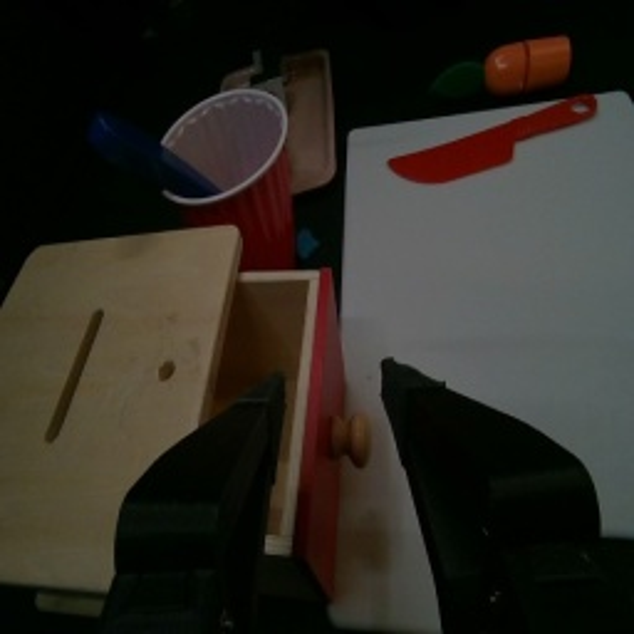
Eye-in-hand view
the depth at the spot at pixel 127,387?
18 centimetres
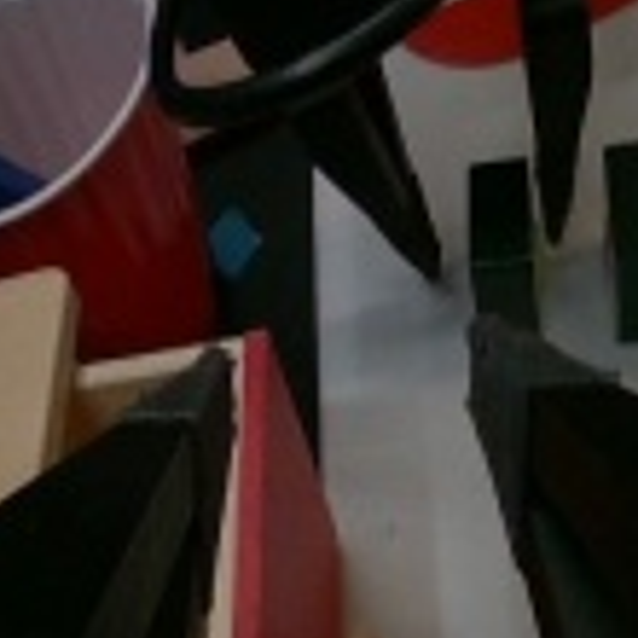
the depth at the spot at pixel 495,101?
35 centimetres
